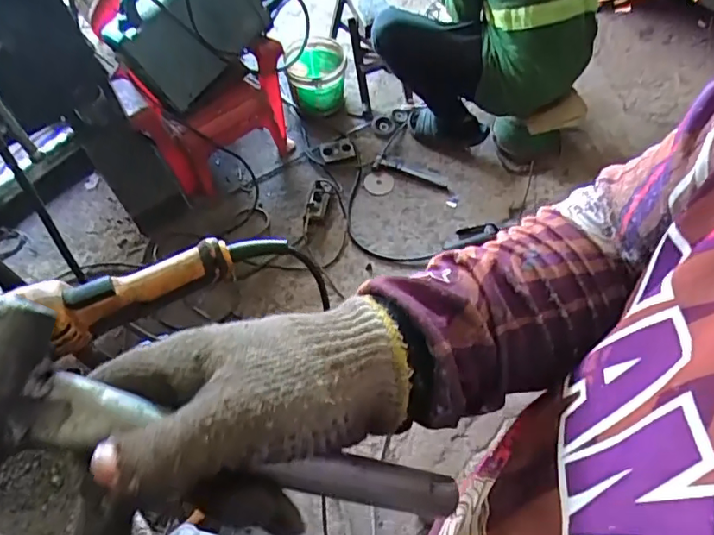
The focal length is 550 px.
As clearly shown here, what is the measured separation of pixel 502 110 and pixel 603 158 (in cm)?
42.9

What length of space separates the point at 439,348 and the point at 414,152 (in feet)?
4.79

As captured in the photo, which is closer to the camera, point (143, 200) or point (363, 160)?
point (143, 200)

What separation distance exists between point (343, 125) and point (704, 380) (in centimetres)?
158.9

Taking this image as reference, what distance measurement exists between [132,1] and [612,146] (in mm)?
1391

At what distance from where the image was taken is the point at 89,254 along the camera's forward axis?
1.53 meters

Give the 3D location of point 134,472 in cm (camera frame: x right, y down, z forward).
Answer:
(-7.8, 7.1, 19.2)

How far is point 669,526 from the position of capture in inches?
8.01

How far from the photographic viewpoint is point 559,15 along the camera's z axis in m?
1.24

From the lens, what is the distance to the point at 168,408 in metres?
0.23

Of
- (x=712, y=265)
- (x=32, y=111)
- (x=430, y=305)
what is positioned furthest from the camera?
(x=32, y=111)

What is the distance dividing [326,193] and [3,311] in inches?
53.83

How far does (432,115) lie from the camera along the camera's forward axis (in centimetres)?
156.1

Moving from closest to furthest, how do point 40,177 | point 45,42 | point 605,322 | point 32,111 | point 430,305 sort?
point 430,305
point 605,322
point 45,42
point 32,111
point 40,177

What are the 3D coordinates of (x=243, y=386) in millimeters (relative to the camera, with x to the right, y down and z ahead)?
(-44, 46, 213)

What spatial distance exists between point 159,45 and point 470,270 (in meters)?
1.29

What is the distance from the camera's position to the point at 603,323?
0.31 metres

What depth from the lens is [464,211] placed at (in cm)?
158.5

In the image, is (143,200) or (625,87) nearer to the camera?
(143,200)

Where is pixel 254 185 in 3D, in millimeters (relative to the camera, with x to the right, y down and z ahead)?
(-300, -240, 1613)

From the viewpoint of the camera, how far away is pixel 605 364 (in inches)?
10.16

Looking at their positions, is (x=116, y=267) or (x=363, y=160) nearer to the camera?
(x=116, y=267)

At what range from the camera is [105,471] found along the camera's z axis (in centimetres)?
18.9
